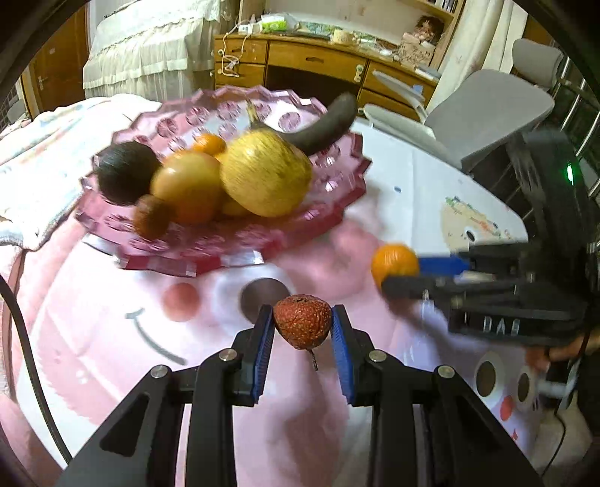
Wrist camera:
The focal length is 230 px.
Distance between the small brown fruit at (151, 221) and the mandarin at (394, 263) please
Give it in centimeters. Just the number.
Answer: 18.4
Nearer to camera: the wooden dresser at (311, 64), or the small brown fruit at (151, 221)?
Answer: small brown fruit
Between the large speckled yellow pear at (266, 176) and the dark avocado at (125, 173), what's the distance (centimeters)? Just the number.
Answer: 11.3
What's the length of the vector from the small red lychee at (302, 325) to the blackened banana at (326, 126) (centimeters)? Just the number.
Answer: 18.7
